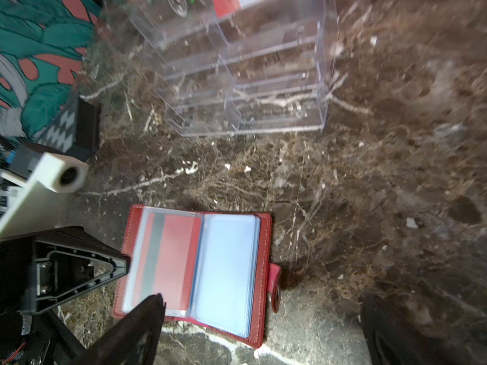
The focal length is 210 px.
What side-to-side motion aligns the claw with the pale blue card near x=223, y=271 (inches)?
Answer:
left by 1.3
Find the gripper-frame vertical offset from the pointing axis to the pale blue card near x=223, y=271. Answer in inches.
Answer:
down by 2.6
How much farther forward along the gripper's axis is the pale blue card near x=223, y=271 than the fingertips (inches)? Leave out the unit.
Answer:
3.1
